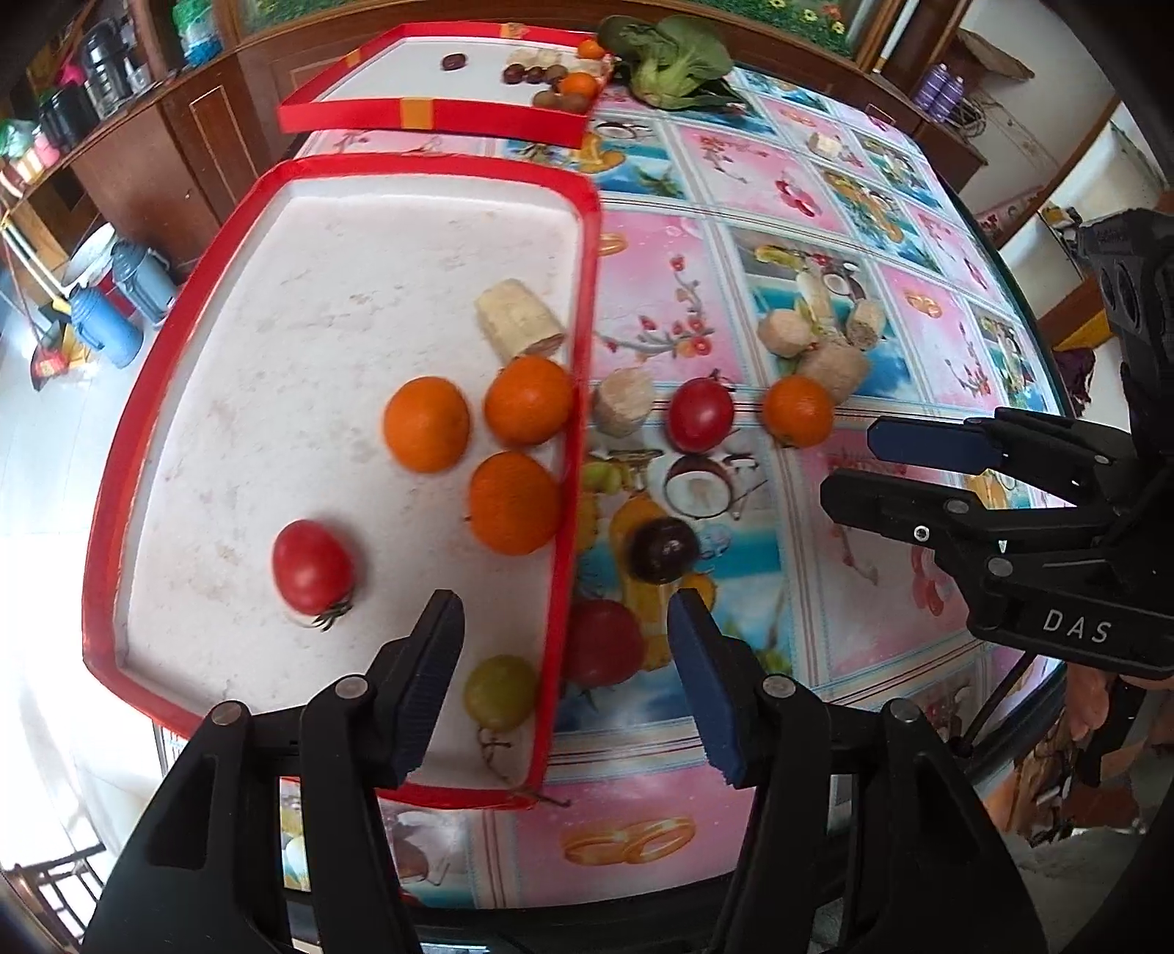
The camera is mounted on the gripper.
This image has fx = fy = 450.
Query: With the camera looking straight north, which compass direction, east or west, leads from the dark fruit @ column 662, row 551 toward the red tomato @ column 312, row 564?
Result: west
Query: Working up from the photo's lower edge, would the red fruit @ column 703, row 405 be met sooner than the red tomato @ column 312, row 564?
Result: no
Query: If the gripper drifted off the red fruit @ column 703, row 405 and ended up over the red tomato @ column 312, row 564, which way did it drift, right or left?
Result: left
